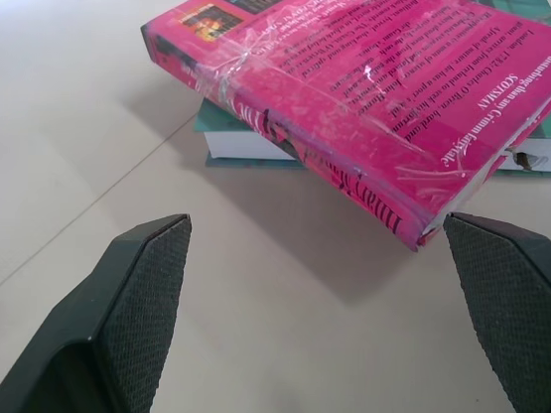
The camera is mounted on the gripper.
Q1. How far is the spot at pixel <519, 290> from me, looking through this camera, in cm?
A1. about 7.1 centimetres

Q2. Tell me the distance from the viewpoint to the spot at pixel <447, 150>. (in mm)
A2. about 171 millimetres

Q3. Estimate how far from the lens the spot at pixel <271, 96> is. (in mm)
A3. about 204 millimetres

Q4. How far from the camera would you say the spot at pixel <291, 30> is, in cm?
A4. about 23.8 centimetres

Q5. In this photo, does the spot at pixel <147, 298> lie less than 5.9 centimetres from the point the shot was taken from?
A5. no

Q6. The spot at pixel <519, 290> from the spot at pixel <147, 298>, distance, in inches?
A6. about 2.7 inches

